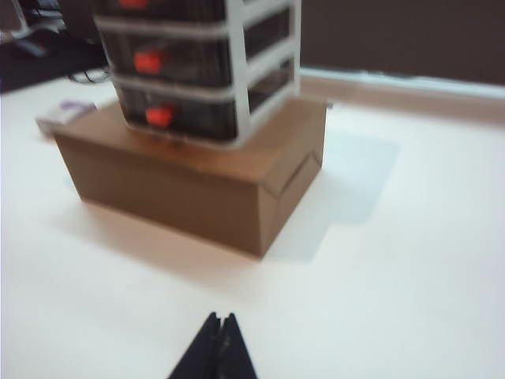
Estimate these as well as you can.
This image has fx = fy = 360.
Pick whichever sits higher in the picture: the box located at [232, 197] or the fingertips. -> the box located at [232, 197]
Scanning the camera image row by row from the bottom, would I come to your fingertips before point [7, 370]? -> no
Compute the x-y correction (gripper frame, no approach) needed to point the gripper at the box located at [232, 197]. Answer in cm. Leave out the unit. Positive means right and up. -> -1.5, -8.0
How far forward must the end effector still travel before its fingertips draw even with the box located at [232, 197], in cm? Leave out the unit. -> 18.6
